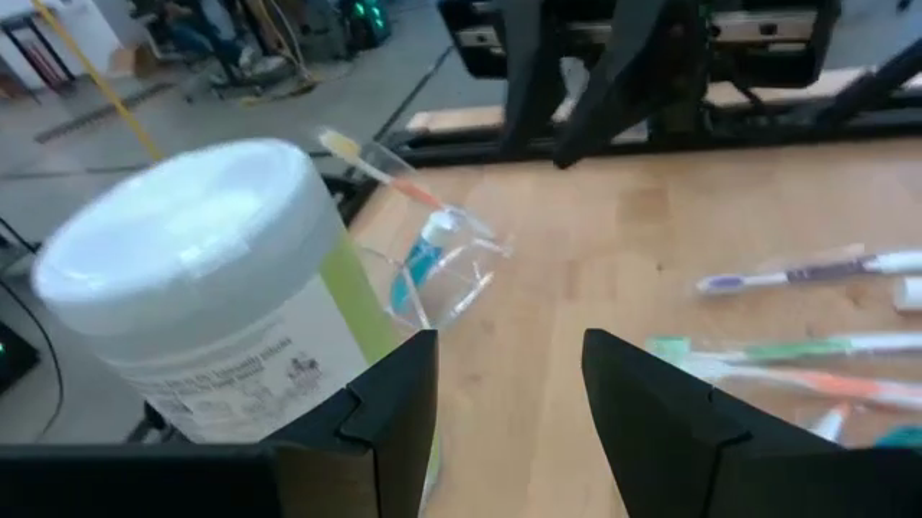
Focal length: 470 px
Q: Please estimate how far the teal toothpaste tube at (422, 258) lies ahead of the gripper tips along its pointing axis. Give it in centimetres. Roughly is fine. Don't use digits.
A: twenty-six centimetres
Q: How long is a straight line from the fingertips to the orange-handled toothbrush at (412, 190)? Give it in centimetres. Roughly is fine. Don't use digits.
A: thirty-three centimetres
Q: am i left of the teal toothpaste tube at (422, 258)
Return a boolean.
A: false
